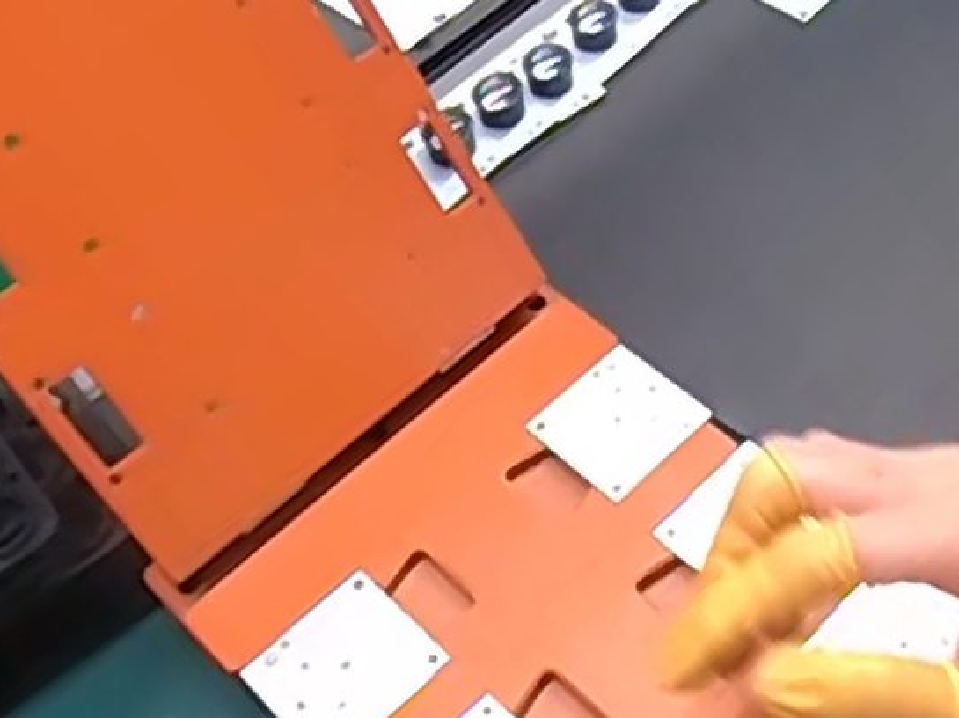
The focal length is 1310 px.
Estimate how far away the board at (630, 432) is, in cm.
44.8
